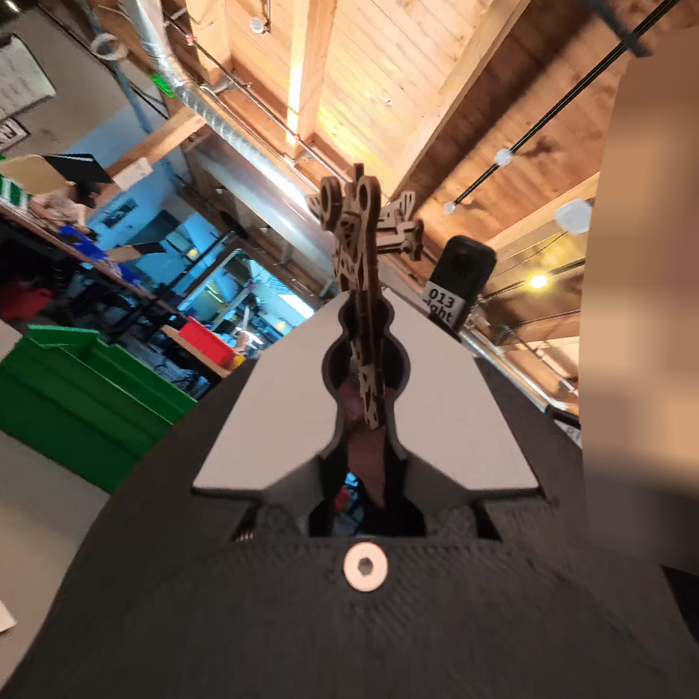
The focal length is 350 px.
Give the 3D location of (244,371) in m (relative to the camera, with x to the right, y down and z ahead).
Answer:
(-0.027, 0.005, 0.092)

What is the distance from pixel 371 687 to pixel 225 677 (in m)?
0.02

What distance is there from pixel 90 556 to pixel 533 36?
2979 millimetres

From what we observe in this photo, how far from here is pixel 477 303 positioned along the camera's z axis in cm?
454.5

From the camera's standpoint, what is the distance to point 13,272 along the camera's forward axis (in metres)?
2.75

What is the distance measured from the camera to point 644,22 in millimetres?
1562

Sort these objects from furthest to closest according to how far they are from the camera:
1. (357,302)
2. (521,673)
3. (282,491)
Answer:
(357,302) → (282,491) → (521,673)

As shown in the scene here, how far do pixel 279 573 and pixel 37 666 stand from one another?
3.1cm

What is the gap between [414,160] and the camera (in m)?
2.91

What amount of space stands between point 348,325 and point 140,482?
74 mm

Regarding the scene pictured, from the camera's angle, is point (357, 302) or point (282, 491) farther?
point (357, 302)

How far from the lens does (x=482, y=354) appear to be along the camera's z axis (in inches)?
168.56

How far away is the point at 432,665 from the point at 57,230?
3537 millimetres

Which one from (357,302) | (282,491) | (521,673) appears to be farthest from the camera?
(357,302)

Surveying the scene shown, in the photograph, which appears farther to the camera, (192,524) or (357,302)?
(357,302)

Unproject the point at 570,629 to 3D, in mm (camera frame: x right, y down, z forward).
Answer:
(28, 35, 44)

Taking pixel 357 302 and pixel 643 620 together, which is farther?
pixel 357 302

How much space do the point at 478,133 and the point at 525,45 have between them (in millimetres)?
697

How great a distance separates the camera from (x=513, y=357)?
15.892 ft

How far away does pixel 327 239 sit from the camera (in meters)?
4.61

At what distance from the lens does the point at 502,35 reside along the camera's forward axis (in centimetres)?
188.6

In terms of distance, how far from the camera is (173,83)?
3.72m

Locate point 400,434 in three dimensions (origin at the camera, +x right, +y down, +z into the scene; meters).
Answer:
(0.011, 0.018, 0.074)
